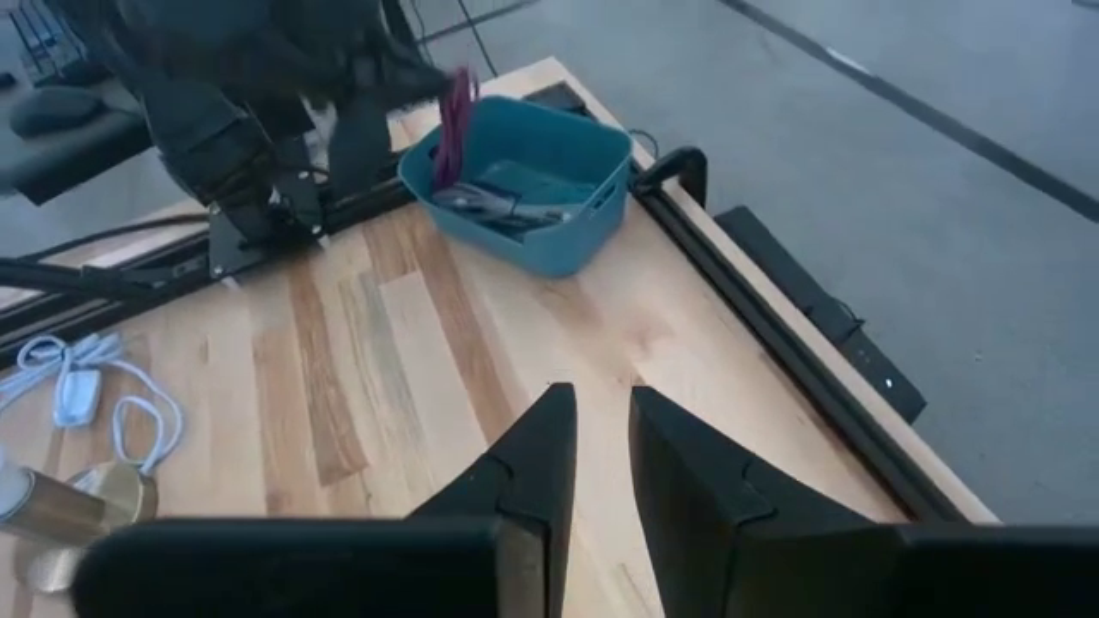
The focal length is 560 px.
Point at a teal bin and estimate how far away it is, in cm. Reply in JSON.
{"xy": [546, 153], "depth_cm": 57.8}
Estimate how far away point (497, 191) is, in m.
0.559
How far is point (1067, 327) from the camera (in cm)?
133.2
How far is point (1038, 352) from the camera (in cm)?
130.4
